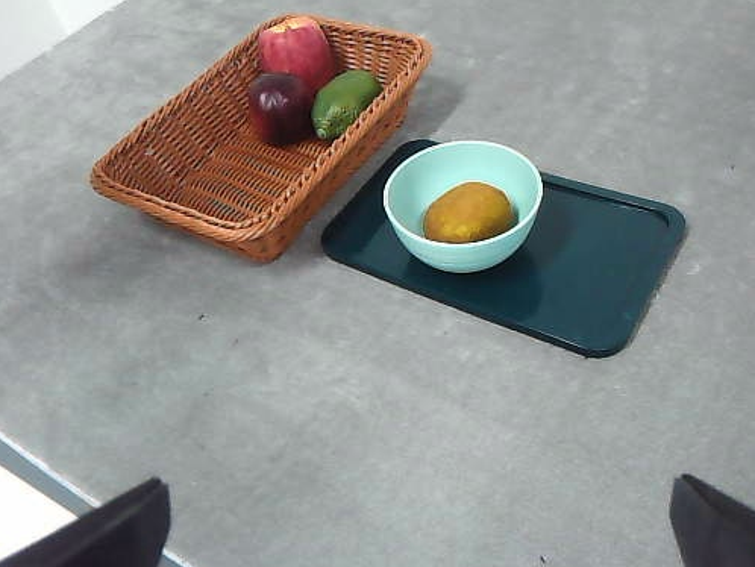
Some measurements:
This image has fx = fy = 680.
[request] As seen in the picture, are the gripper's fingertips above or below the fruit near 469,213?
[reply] Below
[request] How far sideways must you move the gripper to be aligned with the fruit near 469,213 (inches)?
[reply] Right by 1.5 in
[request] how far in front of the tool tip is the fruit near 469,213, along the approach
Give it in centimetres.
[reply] Around 41.3 cm
